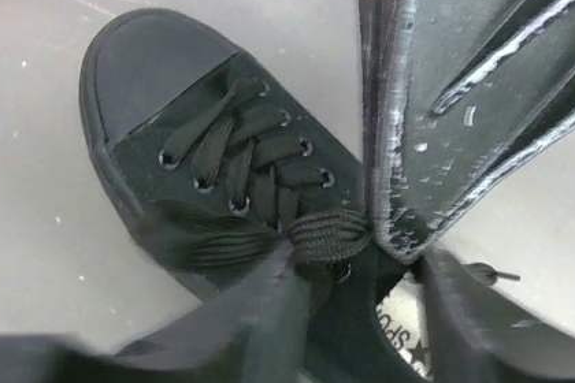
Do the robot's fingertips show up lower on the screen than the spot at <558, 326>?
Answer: No.
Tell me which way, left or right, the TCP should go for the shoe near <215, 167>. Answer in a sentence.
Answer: Measured against the claw, the shoe near <215, 167> lies left.
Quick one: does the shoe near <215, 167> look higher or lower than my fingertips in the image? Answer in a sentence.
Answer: In the image, the shoe near <215, 167> appears higher than the fingertips.
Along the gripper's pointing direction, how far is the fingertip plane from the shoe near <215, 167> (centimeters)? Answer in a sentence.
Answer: In the pointing direction, the distance still to close between the jaws and the shoe near <215, 167> is 5.0 cm.
